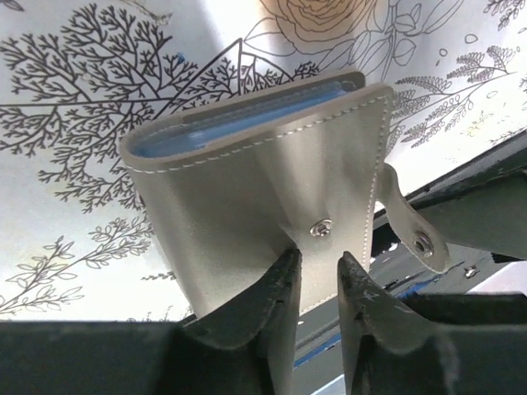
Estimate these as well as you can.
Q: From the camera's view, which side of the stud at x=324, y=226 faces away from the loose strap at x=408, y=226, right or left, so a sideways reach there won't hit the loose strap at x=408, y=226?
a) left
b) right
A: a
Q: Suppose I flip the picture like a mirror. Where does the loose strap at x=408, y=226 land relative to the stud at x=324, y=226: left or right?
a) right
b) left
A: b
